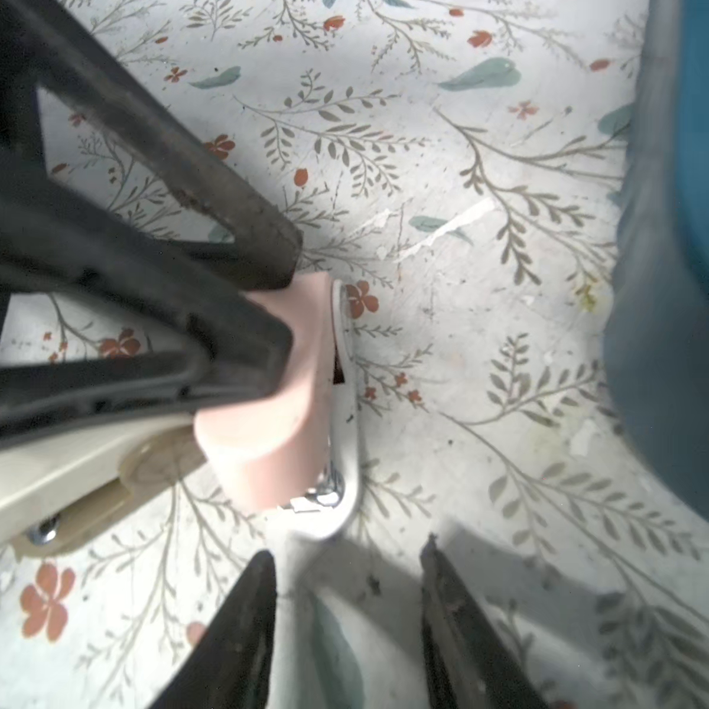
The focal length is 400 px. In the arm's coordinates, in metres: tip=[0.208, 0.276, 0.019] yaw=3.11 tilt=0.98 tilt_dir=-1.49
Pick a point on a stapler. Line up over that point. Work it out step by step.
Stapler: pixel (269, 429)
Going straight down, the gripper lands at: (351, 572)
Error right in the image ≈ -0.005 m
Error up in the image ≈ 0.020 m
Image right, in the arm's axes = (cos(yaw), sin(yaw)) = (cos(3.11), sin(3.11)) = (-1.000, 0.032)
Image up, in the arm's axes = (-sin(yaw), cos(yaw)) = (-0.032, -1.000)
Move = error right × image right + error up × image up = -0.005 × (-1.000, 0.032) + 0.020 × (-0.032, -1.000) = (0.004, -0.020) m
Target = tip + move = (0.208, 0.276) + (0.004, -0.020) = (0.212, 0.256) m
Length of the move = √(0.004² + (-0.020)²) = 0.02040 m
Lined up before the move (within 0.02 m)? 0.02040 ≥ 0.02, so no
